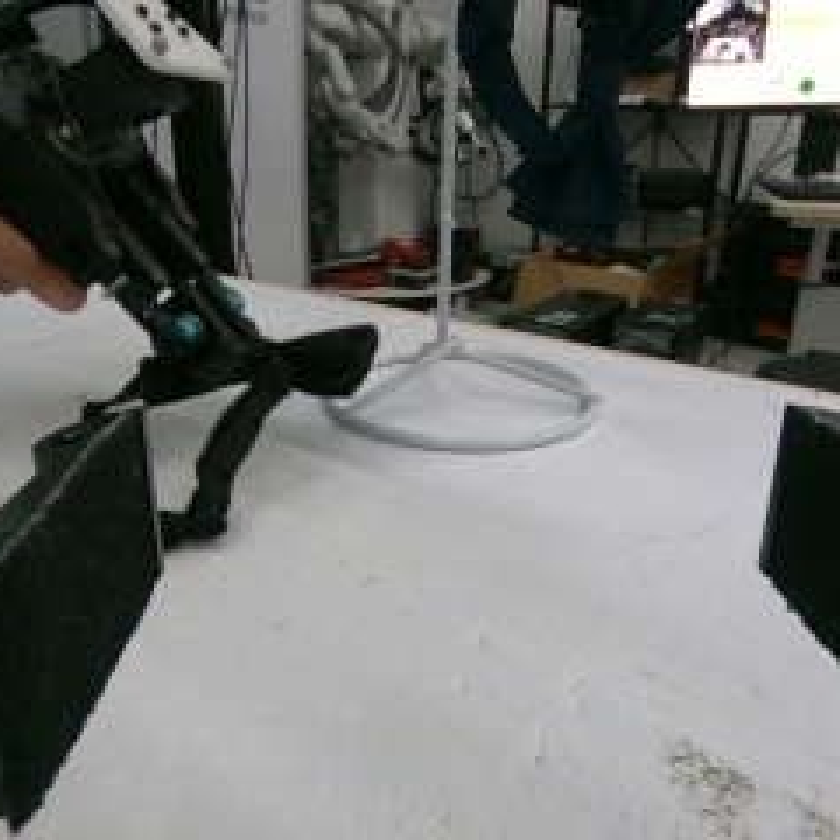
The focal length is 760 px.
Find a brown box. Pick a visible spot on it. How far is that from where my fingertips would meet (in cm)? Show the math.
Where the fingertips would meet: at (442, 463), depth ≈ 11.2 cm
Brown box: at (635, 271), depth ≈ 252.8 cm
Ahead = object depth - fingertip depth = 252.8 - 11.2 = 241.6 cm
Right of the fingertips ≈ 83.4 cm
Down from the fingertips ≈ -49.6 cm
Straight-line distance = √(ahead² + right² + down²) = √(241.6² + 83.4² + (-49.6)²) = 260.4 cm
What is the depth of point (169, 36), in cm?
28.8
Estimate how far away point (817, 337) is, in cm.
166.6
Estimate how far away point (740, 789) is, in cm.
16.4
